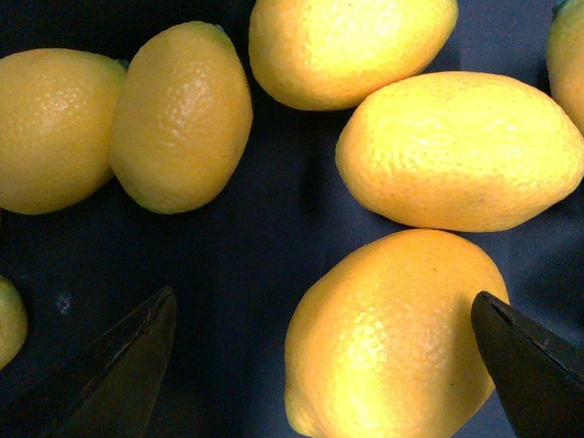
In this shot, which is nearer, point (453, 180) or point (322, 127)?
point (453, 180)

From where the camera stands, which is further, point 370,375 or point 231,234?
point 231,234

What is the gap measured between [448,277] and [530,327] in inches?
1.08

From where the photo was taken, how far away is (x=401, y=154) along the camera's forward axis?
111 mm

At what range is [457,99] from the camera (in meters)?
0.11

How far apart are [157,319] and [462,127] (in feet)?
0.33

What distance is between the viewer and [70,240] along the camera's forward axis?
0.615ft

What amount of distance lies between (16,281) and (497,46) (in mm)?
259

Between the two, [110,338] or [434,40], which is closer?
[110,338]

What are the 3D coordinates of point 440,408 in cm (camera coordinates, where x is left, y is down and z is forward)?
(-4.0, 5.0, 9.7)

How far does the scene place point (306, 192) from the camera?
0.518ft

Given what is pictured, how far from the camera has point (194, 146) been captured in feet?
0.41

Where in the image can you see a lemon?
(392, 338)

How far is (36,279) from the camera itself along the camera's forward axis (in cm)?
19.3

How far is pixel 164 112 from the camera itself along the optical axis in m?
0.12

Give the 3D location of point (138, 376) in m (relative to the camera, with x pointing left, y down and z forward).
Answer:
(0.034, 0.034, 0.080)

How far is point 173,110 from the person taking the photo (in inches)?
4.83
